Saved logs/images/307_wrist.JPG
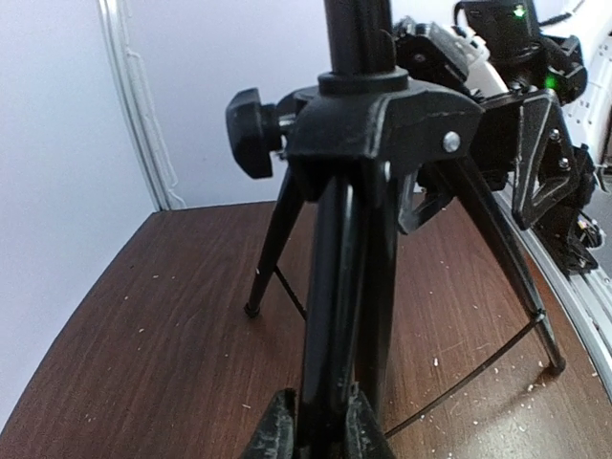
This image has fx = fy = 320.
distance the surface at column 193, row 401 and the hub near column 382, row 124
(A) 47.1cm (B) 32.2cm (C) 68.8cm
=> B
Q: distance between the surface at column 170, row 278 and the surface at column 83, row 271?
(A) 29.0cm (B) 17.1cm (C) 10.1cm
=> B
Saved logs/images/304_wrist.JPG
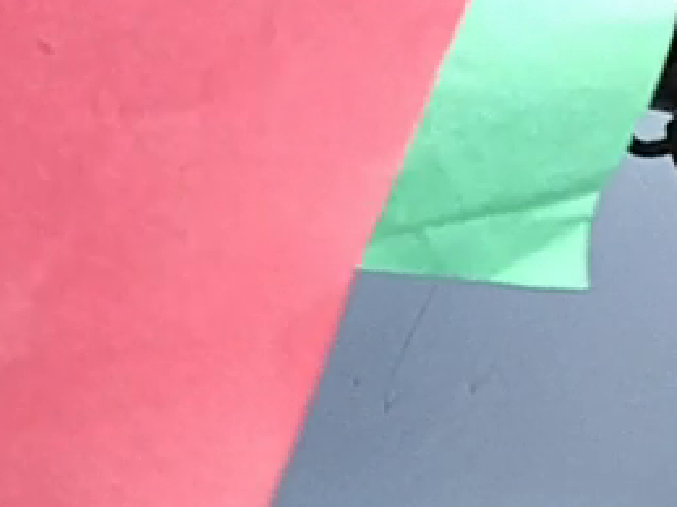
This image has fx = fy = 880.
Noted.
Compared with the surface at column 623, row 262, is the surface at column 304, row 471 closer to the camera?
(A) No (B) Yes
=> A
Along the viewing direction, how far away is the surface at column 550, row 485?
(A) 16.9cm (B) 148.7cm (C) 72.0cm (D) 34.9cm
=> C
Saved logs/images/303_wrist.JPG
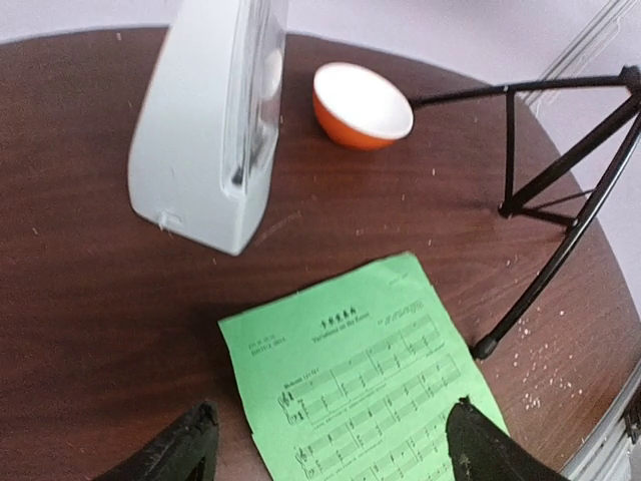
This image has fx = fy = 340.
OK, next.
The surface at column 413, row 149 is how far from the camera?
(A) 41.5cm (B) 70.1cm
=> A
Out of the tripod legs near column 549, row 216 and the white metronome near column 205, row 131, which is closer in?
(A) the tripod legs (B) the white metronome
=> B
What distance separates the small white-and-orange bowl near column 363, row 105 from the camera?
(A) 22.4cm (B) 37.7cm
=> B
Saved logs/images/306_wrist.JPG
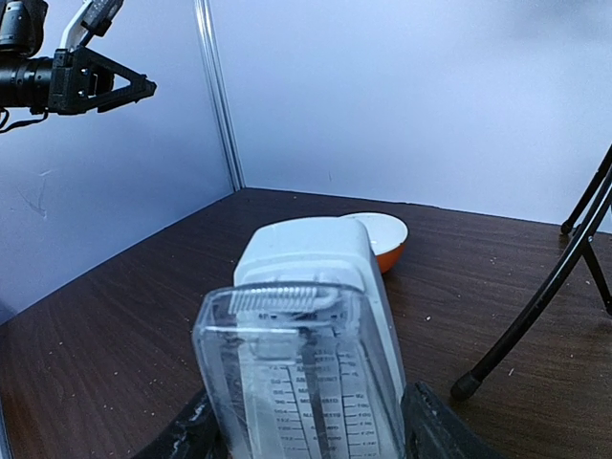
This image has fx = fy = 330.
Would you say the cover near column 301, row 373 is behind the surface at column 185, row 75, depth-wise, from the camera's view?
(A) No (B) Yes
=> A
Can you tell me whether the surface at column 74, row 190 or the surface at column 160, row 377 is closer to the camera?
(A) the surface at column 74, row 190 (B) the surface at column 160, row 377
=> B
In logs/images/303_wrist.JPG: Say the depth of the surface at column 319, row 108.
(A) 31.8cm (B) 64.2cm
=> A
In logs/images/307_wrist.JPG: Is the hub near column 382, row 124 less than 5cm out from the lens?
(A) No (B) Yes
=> A
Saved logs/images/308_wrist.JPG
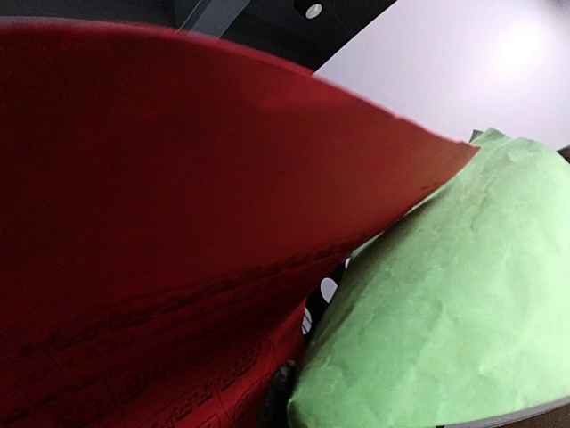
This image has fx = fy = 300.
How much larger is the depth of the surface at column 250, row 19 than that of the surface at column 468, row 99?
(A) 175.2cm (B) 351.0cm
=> A
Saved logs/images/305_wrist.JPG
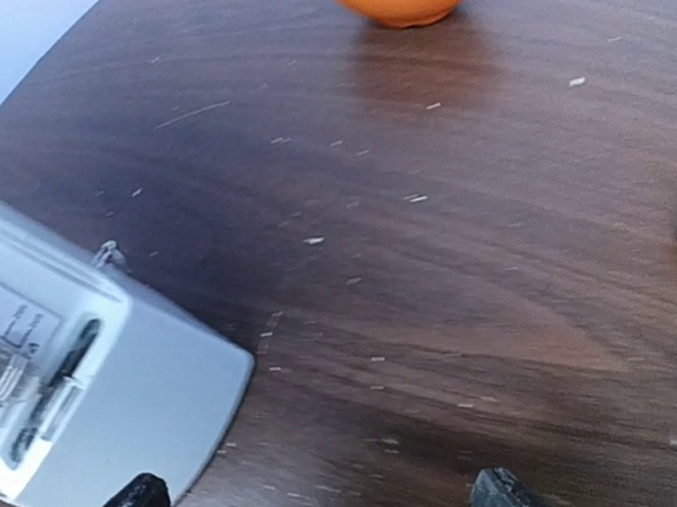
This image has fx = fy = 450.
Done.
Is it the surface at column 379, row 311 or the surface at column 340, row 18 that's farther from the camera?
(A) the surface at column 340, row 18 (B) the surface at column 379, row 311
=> A
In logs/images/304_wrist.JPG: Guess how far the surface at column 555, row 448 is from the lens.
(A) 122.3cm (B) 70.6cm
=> B
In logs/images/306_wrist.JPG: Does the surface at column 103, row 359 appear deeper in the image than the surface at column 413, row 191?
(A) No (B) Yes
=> A
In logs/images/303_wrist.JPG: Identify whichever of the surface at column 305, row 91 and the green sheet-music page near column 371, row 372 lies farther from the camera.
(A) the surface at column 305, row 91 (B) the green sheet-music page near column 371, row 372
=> A
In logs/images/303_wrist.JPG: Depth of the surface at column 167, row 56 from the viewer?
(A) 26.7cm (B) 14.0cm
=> B
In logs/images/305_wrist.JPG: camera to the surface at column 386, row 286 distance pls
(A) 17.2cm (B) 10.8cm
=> A
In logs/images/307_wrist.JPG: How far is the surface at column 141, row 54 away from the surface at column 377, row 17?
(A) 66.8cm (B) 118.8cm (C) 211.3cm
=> A
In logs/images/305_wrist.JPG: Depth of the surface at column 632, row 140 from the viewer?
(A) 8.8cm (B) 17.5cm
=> B
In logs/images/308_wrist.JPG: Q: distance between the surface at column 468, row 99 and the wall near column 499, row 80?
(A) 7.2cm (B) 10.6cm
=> A
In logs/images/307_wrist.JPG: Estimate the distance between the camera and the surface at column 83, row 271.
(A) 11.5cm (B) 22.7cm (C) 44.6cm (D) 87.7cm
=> C
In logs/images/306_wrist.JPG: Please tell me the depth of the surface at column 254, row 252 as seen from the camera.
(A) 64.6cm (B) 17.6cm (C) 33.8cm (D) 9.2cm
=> D
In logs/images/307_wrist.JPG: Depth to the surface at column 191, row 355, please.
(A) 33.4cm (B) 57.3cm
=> A
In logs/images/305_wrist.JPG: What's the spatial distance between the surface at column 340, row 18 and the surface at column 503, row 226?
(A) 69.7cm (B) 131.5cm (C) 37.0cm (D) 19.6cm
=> D
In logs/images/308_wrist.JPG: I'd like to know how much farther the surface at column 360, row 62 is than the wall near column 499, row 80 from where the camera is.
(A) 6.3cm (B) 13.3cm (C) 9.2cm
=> B
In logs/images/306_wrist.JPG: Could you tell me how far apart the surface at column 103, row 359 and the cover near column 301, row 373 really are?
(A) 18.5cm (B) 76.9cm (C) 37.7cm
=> C
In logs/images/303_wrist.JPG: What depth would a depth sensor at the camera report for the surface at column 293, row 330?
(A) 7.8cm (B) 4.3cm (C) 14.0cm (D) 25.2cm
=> D
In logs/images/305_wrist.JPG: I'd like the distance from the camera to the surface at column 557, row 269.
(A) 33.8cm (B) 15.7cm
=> B
